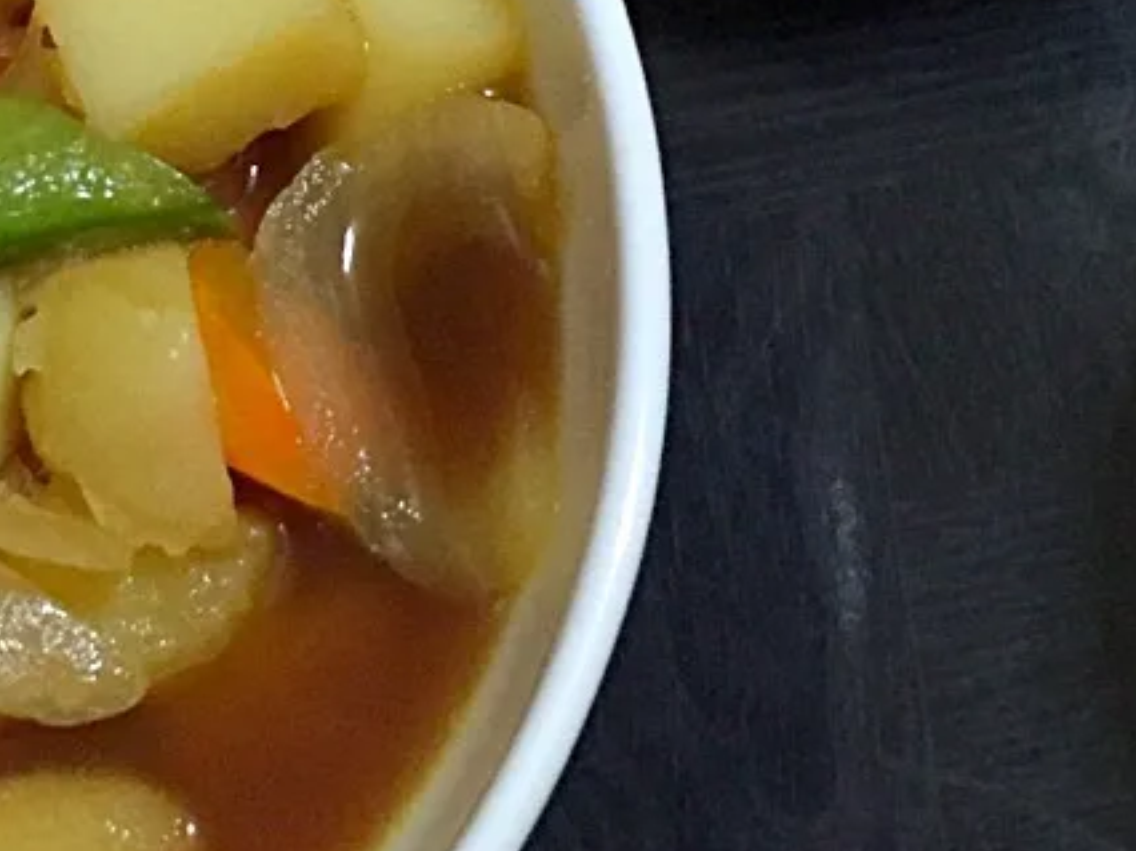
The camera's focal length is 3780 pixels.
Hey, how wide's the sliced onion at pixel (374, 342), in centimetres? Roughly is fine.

3 cm

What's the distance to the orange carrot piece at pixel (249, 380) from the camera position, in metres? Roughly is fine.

0.36 m

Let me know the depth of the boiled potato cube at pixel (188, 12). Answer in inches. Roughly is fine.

14 in

